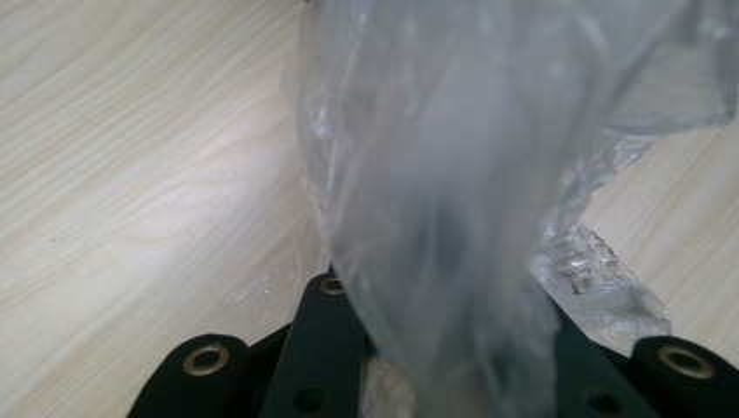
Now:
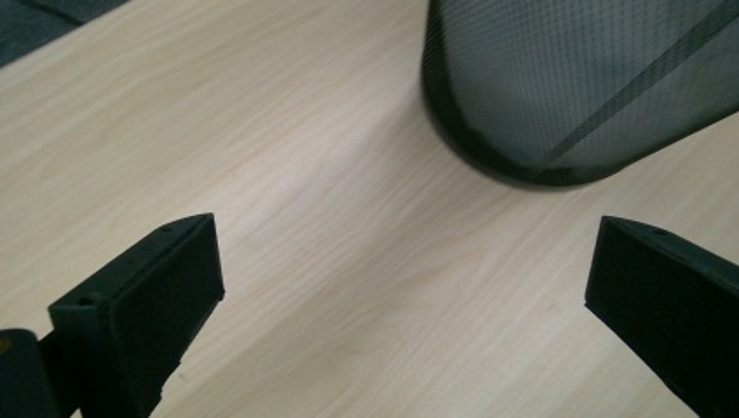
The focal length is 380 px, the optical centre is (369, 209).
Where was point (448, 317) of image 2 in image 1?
[279, 189]
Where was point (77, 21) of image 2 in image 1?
out of view
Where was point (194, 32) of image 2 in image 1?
out of view
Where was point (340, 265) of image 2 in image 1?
[134, 133]
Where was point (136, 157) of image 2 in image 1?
out of view
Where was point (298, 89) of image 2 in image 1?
out of view
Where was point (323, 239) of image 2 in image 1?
[112, 103]
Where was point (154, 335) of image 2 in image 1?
on the gripper
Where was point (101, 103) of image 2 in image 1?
out of view
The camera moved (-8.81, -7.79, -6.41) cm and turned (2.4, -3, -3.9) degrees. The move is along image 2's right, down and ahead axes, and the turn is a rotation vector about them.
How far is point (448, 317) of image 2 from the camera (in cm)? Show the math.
Same point in image 1: (279, 189)
Lens distortion: small
Corrected for the turn = (279, 189) rotated by (-2.4, 3, 3.9) degrees = (301, 200)
Shift in x = 301 − 448 = -147 px
Pixels from centre = 301 − 369 = -68 px
Depth = (focal length × move right − pixels from centre × move ahead) / shift = (380 × (-8.81) − (-68) × (-6.41)) / (-147) = (-3347.8 − 435.88) / (-147) = -3783.68 / (-147) = 25.7 cm
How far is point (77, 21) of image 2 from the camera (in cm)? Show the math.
Same point in image 1: out of view, so can't triangulate
Estimated depth ≈ 111.3 cm
